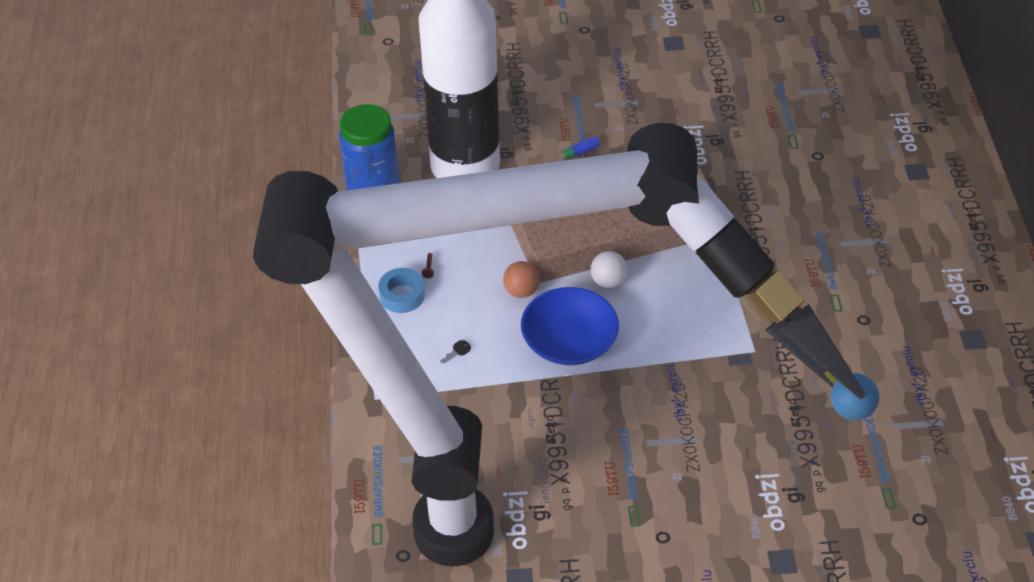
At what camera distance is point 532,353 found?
177.1 cm

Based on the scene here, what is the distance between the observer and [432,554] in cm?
158.3

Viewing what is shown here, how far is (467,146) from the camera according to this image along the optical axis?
188.9 centimetres

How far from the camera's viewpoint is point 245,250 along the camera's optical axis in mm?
3067

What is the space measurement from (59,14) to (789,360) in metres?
2.34

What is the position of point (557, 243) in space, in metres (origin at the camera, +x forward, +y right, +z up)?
(1.823, 0.048, 0.055)

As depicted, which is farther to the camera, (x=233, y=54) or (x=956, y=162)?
(x=233, y=54)

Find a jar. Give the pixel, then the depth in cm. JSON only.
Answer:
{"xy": [367, 147], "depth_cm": 182.1}

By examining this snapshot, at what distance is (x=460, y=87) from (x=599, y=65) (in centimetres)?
32.8

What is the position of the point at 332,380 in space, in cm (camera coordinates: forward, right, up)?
(175.1, -20.7, -10.0)

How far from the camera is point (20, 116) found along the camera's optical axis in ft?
10.91

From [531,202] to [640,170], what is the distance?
0.352ft

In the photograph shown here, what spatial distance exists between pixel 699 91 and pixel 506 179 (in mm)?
785

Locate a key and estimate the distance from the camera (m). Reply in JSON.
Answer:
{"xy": [457, 350], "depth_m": 1.771}

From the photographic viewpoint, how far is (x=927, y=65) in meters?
2.08

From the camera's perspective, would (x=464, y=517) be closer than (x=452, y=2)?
Yes

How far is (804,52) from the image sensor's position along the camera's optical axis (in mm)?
2097

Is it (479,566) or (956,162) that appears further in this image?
(956,162)

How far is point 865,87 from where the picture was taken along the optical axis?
6.727 feet
